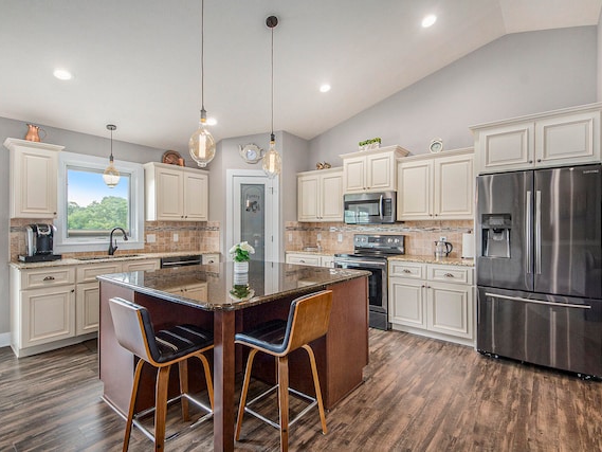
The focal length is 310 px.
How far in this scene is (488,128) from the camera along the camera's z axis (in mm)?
3240

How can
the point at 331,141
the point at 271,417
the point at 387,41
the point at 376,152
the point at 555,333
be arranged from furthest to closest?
1. the point at 331,141
2. the point at 376,152
3. the point at 387,41
4. the point at 555,333
5. the point at 271,417

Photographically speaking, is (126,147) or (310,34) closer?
(310,34)

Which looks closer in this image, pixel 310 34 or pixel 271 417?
pixel 271 417

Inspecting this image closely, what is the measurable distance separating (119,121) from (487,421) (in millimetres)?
4759

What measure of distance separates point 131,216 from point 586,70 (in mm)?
5862

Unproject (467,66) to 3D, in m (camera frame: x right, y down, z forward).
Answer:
(2.09, -2.01, 3.98)

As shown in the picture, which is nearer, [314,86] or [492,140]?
[492,140]

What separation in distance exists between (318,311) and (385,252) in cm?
282

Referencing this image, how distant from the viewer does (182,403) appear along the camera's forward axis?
6.83 feet

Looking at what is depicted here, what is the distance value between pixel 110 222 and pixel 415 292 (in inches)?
166

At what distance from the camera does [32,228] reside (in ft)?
11.3

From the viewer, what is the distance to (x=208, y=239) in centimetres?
525

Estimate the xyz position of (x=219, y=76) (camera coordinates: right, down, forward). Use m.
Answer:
(-0.90, -1.64, 3.46)

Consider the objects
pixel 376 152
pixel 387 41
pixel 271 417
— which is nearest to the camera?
pixel 271 417

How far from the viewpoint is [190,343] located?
180 centimetres

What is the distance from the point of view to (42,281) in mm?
3232

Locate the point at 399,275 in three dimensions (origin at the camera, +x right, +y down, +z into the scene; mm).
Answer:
(1212, 614, 3892)

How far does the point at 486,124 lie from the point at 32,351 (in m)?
5.21

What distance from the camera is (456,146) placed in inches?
158

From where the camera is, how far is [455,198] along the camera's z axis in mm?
3765

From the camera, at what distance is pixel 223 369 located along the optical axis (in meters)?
1.62

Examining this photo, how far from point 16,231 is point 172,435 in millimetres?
3180
